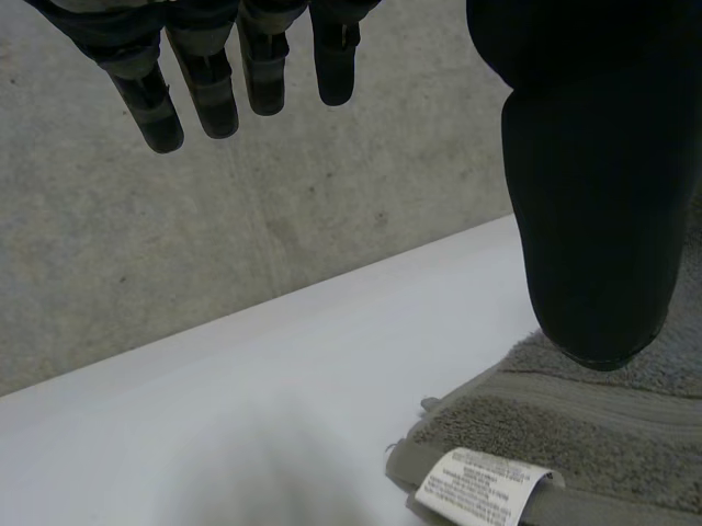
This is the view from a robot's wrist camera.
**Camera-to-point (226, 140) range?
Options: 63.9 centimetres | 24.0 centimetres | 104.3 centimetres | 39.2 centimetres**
63.9 centimetres

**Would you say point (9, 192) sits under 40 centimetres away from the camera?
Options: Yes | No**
No

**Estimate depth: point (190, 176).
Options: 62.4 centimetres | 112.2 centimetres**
62.4 centimetres

